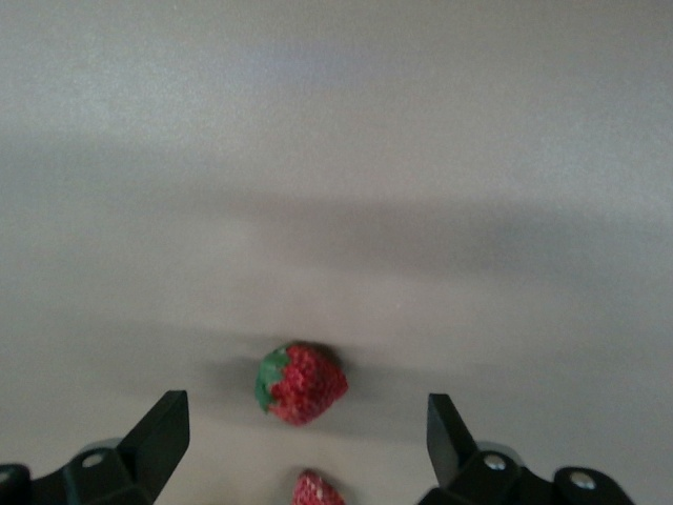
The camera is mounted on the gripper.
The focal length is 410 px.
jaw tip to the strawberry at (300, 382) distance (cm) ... 1.0
